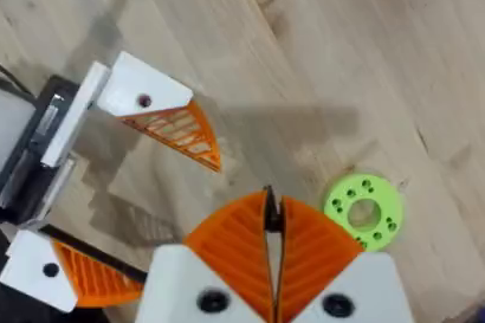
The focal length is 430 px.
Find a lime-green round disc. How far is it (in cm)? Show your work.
Pixel: (356, 188)
Opposite edges: (337, 181), (396, 232)
Size in pixels = √((396 - 337)² + (232 - 181)²) = 78 px
True size ≈ 9.0 cm
Depth = focal length · true size / size in pixels = 430 · 9.0 / 78 = 49.6 cm
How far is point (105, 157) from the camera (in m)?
0.459
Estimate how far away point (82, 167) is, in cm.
45.8
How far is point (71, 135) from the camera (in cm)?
25.8
